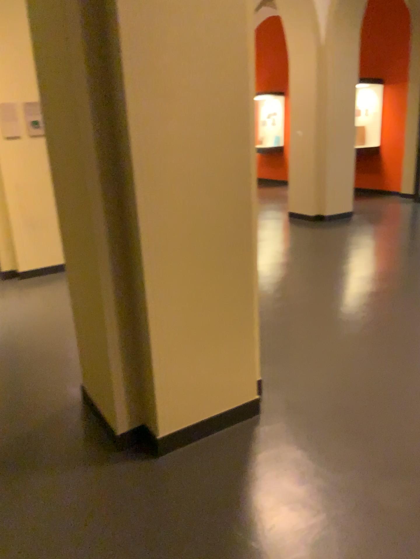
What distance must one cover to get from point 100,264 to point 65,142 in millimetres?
489

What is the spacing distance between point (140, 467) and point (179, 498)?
254 mm

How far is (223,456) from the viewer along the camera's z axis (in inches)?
81.7

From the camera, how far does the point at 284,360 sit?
292 cm

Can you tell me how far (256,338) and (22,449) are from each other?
1215mm

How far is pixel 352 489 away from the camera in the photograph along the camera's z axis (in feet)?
6.09

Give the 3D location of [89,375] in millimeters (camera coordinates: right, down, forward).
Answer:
(-578, 496, 2279)

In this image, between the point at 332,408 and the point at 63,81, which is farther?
the point at 332,408

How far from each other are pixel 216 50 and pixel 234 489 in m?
1.74

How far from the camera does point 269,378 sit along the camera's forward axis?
2.72m

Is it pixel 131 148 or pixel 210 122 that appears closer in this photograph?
pixel 131 148

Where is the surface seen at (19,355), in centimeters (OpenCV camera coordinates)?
(-127, 55, 315)

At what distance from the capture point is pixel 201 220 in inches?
77.2

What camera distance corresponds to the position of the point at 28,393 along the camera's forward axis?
268 centimetres

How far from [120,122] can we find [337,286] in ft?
9.53

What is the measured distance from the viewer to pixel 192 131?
6.04 feet

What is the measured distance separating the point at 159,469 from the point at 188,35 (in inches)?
68.8

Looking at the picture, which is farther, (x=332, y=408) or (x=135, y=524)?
(x=332, y=408)

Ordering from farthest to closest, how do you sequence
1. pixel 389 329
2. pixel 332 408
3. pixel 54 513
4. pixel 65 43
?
1. pixel 389 329
2. pixel 332 408
3. pixel 54 513
4. pixel 65 43

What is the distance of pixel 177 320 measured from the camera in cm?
200

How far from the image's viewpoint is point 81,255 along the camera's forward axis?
6.53 ft

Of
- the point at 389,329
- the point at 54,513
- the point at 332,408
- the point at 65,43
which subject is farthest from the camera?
the point at 389,329

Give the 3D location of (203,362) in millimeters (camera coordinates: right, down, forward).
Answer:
(-26, 404, 2131)
